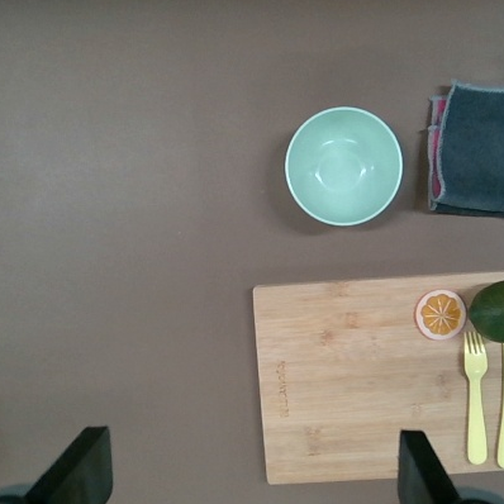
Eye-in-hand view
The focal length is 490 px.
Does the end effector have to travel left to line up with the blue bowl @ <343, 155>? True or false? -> false
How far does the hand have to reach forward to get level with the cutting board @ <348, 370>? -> 39.1cm
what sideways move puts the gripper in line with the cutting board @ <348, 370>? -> 8.0cm right
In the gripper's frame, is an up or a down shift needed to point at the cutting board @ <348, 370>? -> down
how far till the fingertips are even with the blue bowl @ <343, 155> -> 39.2cm
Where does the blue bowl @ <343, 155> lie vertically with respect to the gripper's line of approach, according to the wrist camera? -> 13.5cm up
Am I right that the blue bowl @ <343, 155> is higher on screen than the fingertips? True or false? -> true
